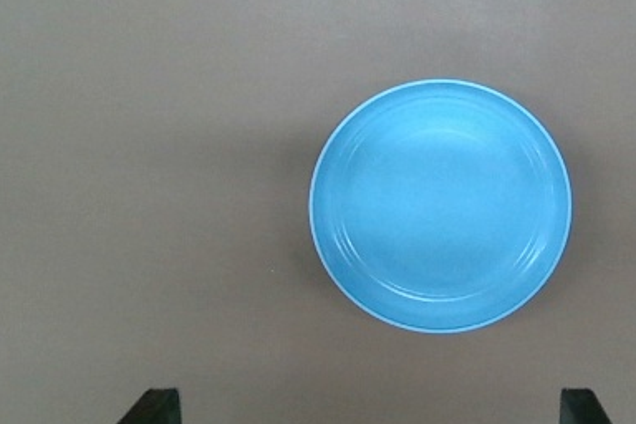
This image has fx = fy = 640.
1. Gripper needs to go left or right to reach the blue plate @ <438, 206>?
right
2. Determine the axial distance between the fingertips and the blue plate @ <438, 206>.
34 cm
